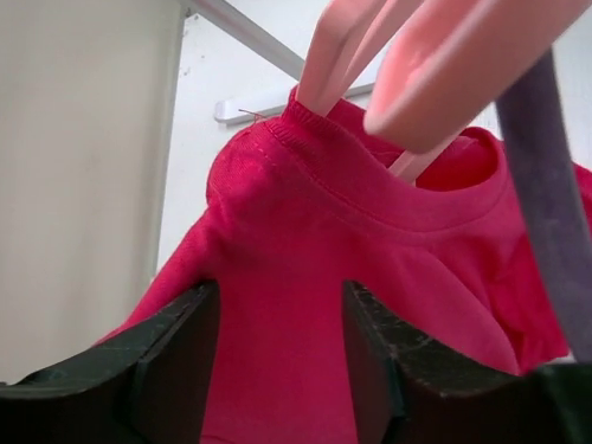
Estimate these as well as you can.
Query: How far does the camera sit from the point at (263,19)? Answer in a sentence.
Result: Along the camera's viewing axis, the point at (263,19) is 71.5cm out.
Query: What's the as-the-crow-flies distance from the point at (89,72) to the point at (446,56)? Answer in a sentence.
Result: The point at (446,56) lies at a distance from the point at (89,72) of about 75.4cm.
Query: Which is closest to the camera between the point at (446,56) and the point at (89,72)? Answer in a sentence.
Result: In the depth comparison of the point at (446,56) and the point at (89,72), the closer one is the point at (446,56).
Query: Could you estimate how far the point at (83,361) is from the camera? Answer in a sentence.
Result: Looking through the camera, the point at (83,361) is about 8.2cm away.
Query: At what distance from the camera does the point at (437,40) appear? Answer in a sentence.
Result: From where the picture was taken, the point at (437,40) is about 8.8cm away.
